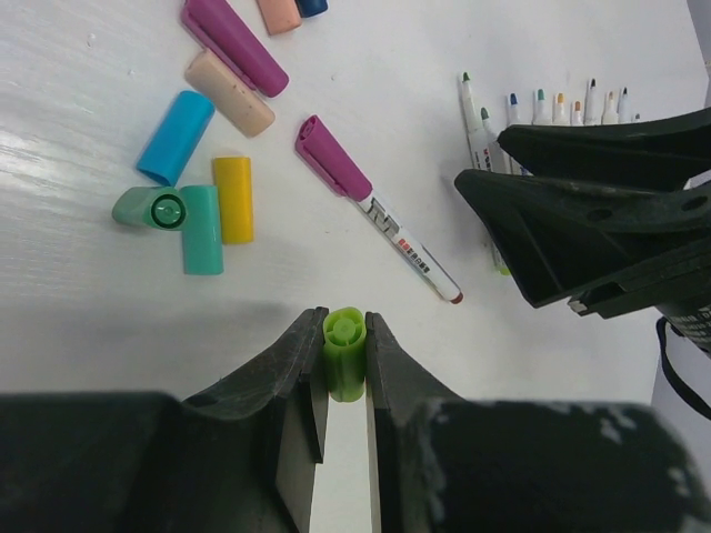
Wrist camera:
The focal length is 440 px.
Which one is closer up, the point at (622,324) or the point at (541,277)? The point at (541,277)
Range to the point at (268,324)? 0.177 meters
camera to the point at (273,181) distance pls 0.170 meters
Would the point at (654,247) be more than 0.1 meters from the camera in this shot? Yes
Check which of the point at (217,513) and the point at (404,177) is farther from the camera. The point at (404,177)
How far is the point at (217,513) to the point at (268,324)? 0.130 meters
Distance between the point at (622,324) and the point at (654,247) please 0.418 meters
